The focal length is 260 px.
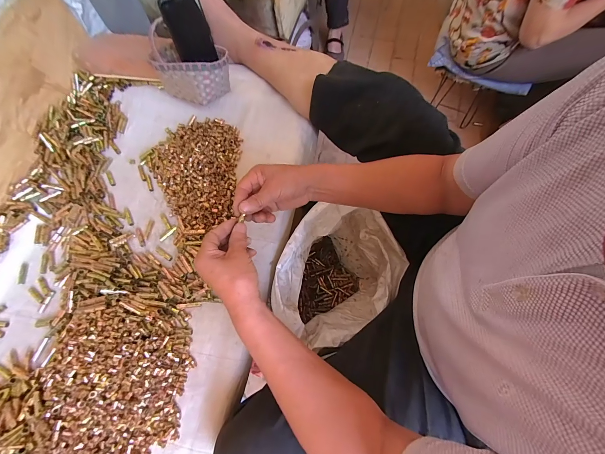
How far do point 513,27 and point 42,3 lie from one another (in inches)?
48.46

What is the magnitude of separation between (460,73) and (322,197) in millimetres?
987

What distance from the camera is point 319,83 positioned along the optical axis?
0.510 meters

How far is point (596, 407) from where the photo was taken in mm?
161

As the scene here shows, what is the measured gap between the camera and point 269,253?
1.615 ft

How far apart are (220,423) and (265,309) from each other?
20.6 centimetres

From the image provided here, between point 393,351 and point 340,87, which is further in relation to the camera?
point 340,87

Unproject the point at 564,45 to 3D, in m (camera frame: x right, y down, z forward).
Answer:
(0.815, -0.565, 0.819)

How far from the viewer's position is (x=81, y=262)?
50.0cm

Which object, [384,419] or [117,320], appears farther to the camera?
[117,320]

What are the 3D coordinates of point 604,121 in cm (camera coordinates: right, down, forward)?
(23.2, -8.1, 20.2)

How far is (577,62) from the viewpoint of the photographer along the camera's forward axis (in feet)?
2.815

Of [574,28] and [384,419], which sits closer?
[384,419]

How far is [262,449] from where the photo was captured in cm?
32.0

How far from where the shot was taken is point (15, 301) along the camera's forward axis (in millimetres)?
505

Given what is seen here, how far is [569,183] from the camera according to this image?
0.219m

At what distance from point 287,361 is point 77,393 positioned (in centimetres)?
35.8

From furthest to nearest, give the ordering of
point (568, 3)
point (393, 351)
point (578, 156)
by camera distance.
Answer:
point (568, 3) > point (393, 351) > point (578, 156)

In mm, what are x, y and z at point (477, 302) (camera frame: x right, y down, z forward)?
(186, 80, 279)

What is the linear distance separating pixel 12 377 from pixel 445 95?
155.5cm

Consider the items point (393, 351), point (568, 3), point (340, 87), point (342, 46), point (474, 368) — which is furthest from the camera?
point (342, 46)

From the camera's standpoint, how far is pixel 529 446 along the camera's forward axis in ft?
0.617

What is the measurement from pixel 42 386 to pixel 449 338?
2.026 feet
